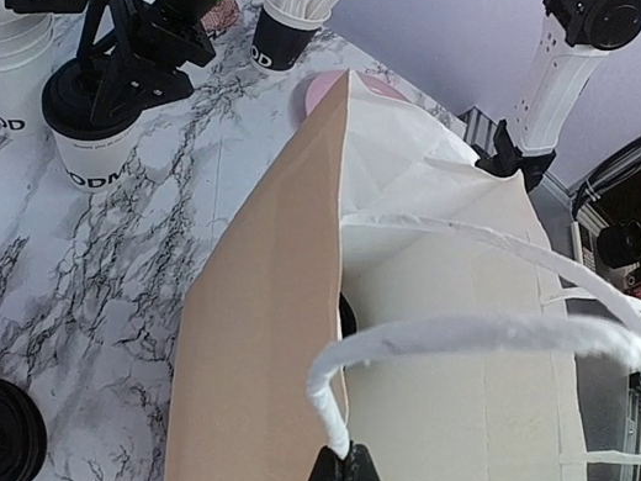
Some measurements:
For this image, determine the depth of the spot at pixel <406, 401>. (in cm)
26.6 centimetres.
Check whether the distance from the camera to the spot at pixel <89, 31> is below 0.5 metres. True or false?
True.
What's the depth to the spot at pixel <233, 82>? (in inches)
20.0 inches.
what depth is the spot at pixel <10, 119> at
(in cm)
32.8 centimetres.
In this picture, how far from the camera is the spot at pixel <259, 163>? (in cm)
46.8 centimetres.
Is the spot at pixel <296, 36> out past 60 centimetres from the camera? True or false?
False.
